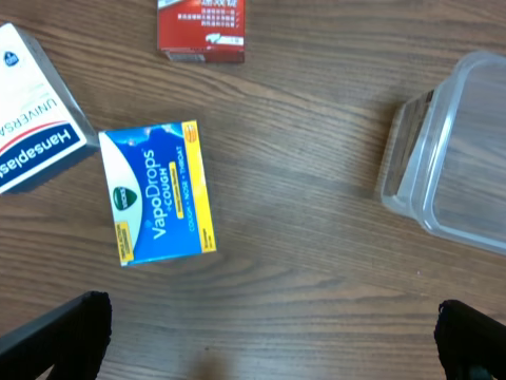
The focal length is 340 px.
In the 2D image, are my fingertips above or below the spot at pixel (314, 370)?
above
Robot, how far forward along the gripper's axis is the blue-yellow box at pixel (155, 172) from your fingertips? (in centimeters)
18.9 centimeters
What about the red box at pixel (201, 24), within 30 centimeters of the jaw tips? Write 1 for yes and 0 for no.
1
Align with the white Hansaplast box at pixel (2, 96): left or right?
left
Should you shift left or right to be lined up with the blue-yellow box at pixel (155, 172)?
left
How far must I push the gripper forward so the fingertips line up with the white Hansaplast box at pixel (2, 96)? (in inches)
7.6 inches
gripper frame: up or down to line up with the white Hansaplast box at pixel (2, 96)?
up
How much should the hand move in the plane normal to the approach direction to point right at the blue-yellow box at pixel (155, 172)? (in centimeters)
9.6 centimeters left / 3.8 centimeters down
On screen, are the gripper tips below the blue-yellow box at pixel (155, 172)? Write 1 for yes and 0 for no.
1
